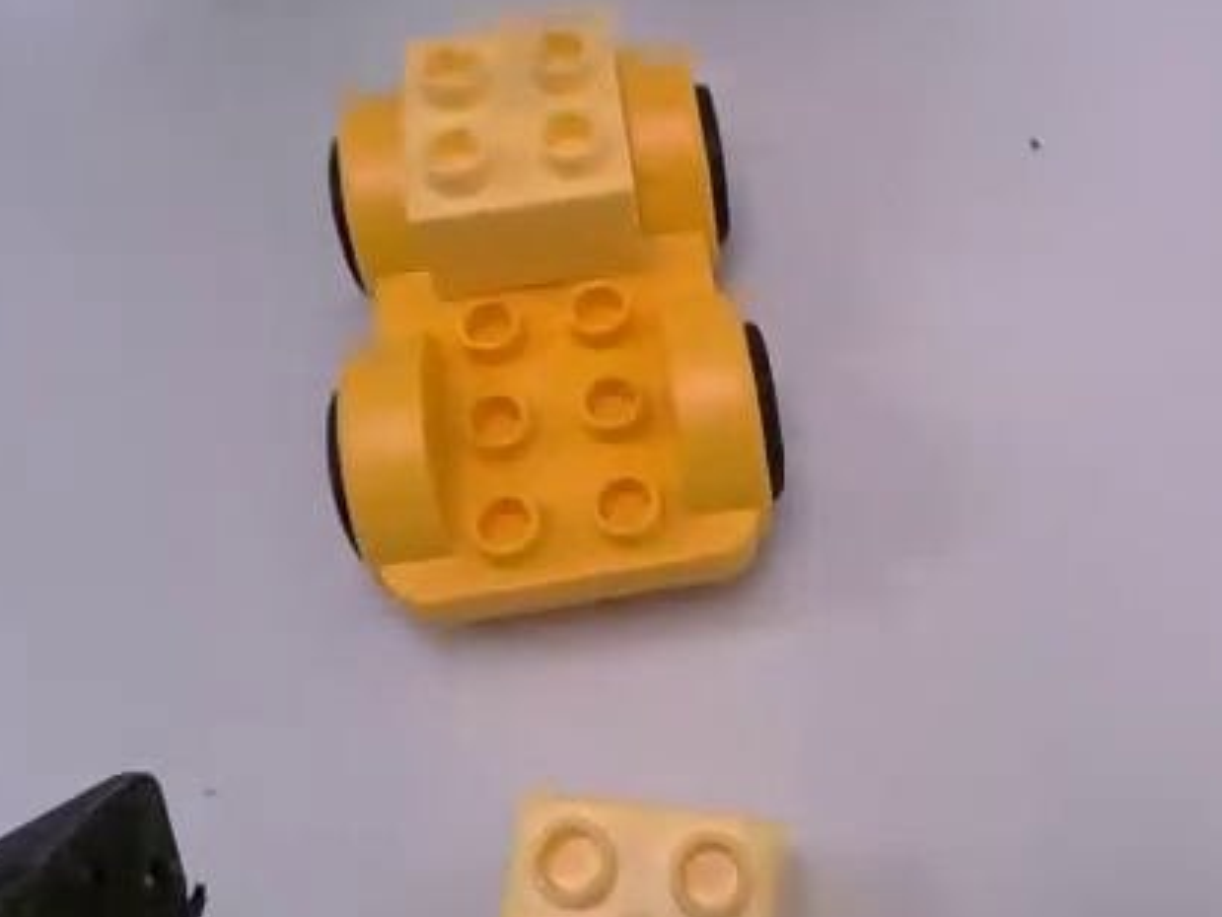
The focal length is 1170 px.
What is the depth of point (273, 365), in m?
0.193
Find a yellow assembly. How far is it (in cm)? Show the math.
Location: (554, 433)
Edge pixels: (485, 31), (580, 603)
Span in pixels = sqrt((580 - 485)^2 + (603 - 31)^2) = 580 px
True span: about 8.7 cm
Distance from the camera = focal length * true span / span in pixels = 1170 * 8.7 / 580 = 17.6 cm
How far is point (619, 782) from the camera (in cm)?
15.9
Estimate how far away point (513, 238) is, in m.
0.164
